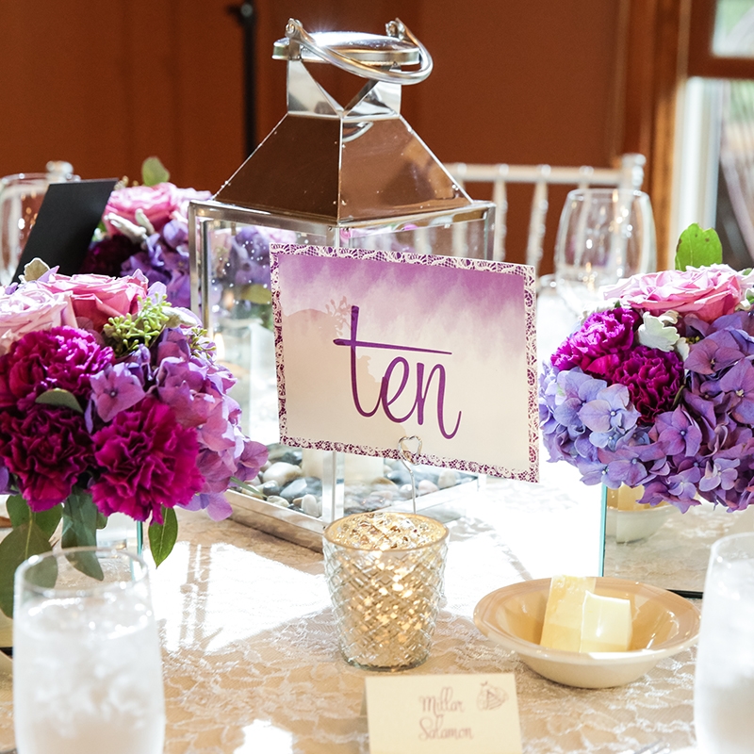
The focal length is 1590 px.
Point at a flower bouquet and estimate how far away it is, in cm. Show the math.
Pixel: (166, 246)
Endpoints: (104, 212), (268, 284)
Span in pixels = √((268 − 104)² + (284 − 212)²) = 179 px
Physical span ≈ 15.2 cm
Distance = focal length × physical span / span in pixels = 1590 × 15.2 / 179 = 135.0 cm
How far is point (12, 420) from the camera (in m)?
0.936
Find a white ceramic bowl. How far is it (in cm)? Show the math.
Pixel: (589, 668)
Endpoints: (478, 627), (696, 636)
Span in pixels = √((696 − 478)² + (636 − 627)²) = 218 px
Physical span ≈ 13.4 cm
Distance = focal length × physical span / span in pixels = 1590 × 13.4 / 218 = 97.7 cm
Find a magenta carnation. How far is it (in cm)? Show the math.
Pixel: (145, 463)
Endpoints: (129, 515), (164, 403)
Span in pixels = √((164 − 129)² + (515 − 403)²) = 117 px
Physical span ≈ 6.9 cm
Distance = focal length × physical span / span in pixels = 1590 × 6.9 / 117 = 93.8 cm
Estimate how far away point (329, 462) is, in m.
1.142
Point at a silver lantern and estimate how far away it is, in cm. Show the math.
Pixel: (320, 207)
Endpoints: (249, 520), (392, 23)
Span in pixels = √((392 − 249)² + (520 − 23)²) = 517 px
Physical span ≈ 38.3 cm
Distance = focal length × physical span / span in pixels = 1590 × 38.3 / 517 = 117.8 cm
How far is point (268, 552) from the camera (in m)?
1.169
